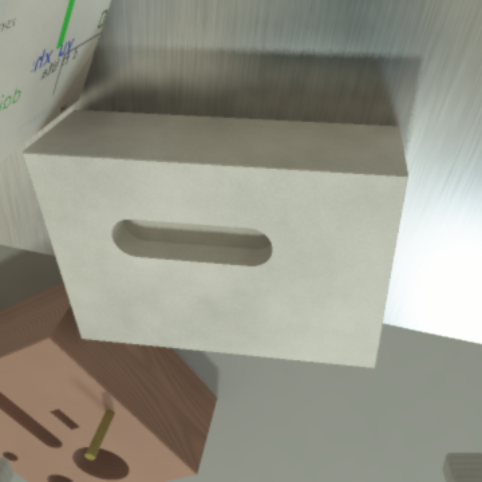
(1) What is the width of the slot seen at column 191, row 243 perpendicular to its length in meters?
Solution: About 0.020 m
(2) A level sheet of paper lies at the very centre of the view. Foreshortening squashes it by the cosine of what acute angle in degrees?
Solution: About 37 degrees
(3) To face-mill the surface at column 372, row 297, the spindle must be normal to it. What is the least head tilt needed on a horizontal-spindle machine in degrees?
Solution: About 90 degrees
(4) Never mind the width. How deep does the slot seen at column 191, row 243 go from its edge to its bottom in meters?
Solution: About 0.013 m
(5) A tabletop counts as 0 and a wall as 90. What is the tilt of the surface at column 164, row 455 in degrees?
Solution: About 1 degree
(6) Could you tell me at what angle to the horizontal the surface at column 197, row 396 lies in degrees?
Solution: About 90 degrees
